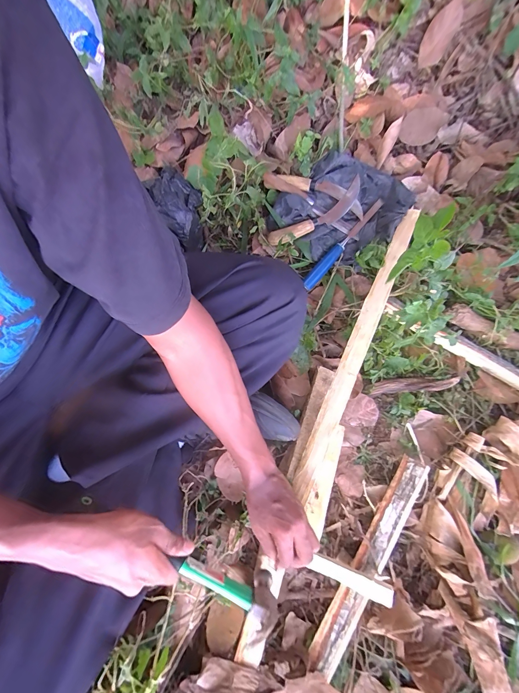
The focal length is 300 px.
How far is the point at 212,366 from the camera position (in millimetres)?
338

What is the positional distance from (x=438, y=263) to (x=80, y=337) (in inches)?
19.79

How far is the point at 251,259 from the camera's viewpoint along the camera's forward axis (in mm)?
386

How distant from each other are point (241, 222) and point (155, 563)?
56.5 centimetres

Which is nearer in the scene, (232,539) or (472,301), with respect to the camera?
(232,539)

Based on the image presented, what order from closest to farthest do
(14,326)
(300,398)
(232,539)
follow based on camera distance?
(14,326) → (232,539) → (300,398)

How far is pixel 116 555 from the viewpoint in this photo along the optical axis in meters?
0.289

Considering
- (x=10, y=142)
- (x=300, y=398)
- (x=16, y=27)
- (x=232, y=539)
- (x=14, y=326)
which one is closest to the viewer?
(x=16, y=27)

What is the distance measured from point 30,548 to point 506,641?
674mm

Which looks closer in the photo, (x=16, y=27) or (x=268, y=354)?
(x=16, y=27)

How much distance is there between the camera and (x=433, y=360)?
21.84 inches

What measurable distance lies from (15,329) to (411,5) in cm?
76.6

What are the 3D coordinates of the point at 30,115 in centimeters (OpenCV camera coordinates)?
(-11.9, -11.9, 15.6)

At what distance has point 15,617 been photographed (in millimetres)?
295

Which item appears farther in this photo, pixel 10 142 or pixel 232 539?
pixel 232 539

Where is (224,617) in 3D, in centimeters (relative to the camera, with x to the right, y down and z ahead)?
(-5.2, 40.9, 45.5)

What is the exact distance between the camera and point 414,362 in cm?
55.8

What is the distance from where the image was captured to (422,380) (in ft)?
1.810

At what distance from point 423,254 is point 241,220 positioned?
35.1cm

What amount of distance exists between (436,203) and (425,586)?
0.668 meters

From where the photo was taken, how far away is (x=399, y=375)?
57.4cm

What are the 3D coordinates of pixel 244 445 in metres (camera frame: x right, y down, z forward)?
(-0.020, 0.130, 0.396)

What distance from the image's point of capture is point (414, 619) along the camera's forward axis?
0.429 metres
